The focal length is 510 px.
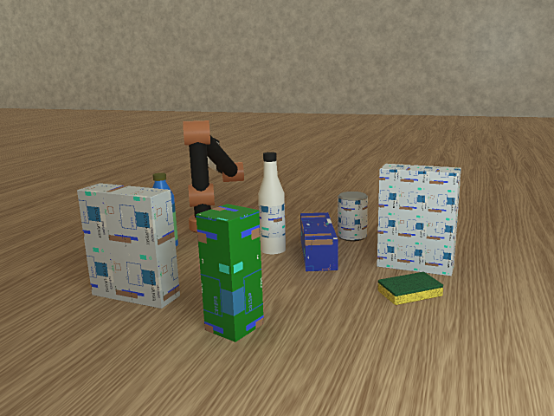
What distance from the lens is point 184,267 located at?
112.9 centimetres

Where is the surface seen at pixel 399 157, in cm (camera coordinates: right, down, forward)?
(55.6, -23.0, 228.9)

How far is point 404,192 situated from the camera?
102.5 centimetres

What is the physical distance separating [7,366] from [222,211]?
393mm

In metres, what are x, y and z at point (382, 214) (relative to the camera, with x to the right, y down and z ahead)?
(0.220, 0.014, 1.056)

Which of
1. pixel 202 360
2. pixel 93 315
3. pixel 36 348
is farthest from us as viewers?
pixel 93 315

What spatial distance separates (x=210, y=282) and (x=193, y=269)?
1.003 ft

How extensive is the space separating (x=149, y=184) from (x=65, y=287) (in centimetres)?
89.6

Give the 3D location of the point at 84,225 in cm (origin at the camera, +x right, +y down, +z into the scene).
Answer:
(-35.7, 3.3, 96.9)

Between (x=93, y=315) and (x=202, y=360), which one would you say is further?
(x=93, y=315)

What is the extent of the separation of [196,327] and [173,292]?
122 mm

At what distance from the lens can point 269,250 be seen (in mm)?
1184

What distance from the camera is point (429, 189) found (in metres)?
1.00

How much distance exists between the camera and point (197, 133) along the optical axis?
1.27 meters

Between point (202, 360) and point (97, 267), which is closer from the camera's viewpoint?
point (202, 360)

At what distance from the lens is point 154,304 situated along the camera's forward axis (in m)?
0.95

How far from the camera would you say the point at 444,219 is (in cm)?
100.6

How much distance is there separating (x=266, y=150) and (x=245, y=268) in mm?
1786

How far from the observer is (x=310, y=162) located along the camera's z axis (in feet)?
7.31

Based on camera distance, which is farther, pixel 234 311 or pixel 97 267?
pixel 97 267

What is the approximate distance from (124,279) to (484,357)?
2.091 ft

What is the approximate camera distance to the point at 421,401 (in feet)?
2.16

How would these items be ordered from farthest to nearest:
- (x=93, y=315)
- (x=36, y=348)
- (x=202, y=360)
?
1. (x=93, y=315)
2. (x=36, y=348)
3. (x=202, y=360)
